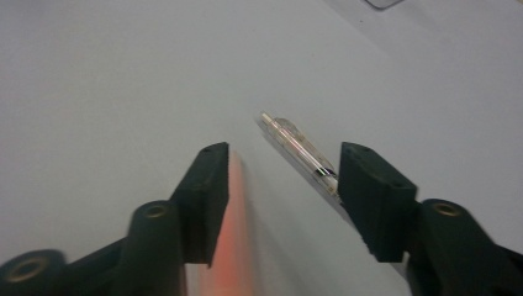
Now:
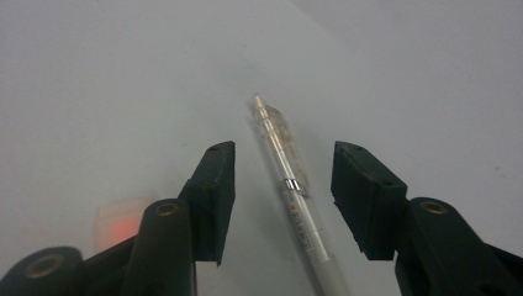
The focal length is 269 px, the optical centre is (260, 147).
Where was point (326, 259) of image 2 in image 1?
hidden
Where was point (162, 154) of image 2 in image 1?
[245, 124]
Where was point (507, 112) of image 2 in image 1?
out of view
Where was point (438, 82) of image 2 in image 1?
[482, 92]
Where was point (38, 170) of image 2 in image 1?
[157, 125]
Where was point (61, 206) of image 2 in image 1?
[171, 151]
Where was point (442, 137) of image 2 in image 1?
[484, 137]
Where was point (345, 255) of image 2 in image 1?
hidden
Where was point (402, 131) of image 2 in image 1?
[446, 128]
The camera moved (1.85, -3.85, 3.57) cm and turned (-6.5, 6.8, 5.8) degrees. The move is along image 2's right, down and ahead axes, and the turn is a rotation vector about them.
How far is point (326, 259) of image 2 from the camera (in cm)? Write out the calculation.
Match in image 1: hidden, so can't triangulate
Depth ≈ 13.2 cm
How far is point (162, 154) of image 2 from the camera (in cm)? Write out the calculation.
Match in image 1: (245, 124)
Lens distortion: small
With the camera's turn undone = (245, 124) rotated by (6.5, -6.8, -5.8) degrees = (208, 96)
Disparity in y = 96 − 154 = -58 px
Pixels from centre = 96 − 147 = -51 px
Depth = (focal length × move down − pixels from centre × move ahead) ÷ disparity = (269 × (-3.85) − (-51) × 3.57) ÷ (-58) = (-1035.65 − (-182.07)) ÷ (-58) = -853.58 ÷ (-58) = 14.7 cm
